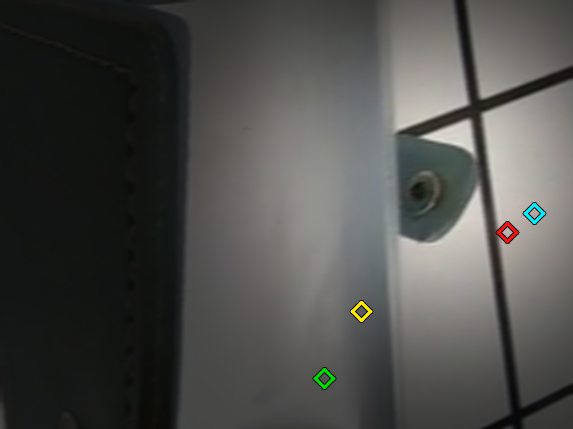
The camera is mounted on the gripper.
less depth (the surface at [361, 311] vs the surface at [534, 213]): the surface at [361, 311]
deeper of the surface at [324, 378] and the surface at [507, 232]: the surface at [507, 232]
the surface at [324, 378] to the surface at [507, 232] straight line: 4 in
